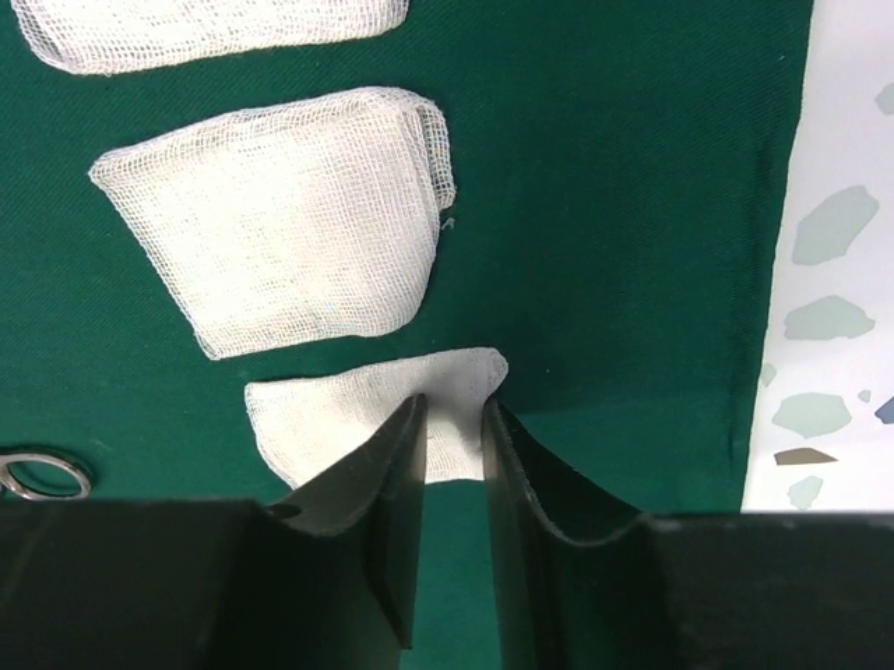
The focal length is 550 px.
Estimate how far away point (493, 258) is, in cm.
12.2
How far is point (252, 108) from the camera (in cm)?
10.5
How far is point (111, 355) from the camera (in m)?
0.14
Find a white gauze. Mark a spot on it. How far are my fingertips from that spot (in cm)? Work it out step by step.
Where the fingertips would meet: pixel (453, 409), depth ≈ 14.9 cm
White gauze: pixel (284, 219), depth ≈ 11.8 cm
Ahead = object depth − fingertip depth = 11.8 − 14.9 = -3.1 cm
Right of the fingertips ≈ -3.6 cm
Down from the fingertips ≈ -4.4 cm
Distance = √(ahead² + right² + down²) = √((-3.1)² + (-3.6)² + (-4.4)²) = 6.5 cm
